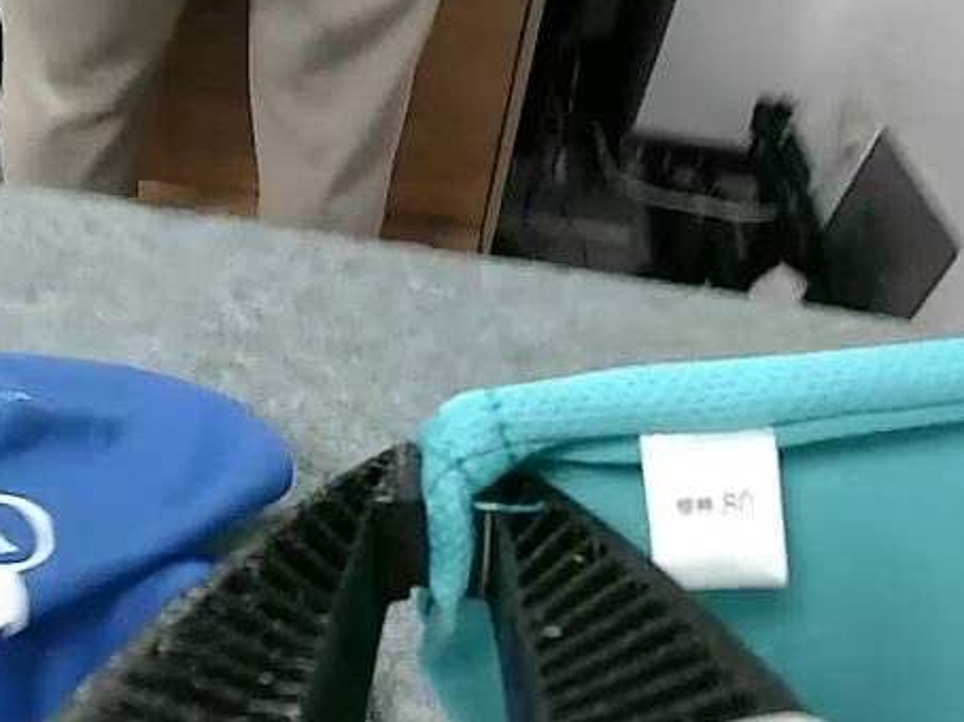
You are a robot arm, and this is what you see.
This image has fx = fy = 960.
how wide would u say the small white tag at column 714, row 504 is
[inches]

0.7 inches.

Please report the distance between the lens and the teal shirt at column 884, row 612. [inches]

5.6 inches.

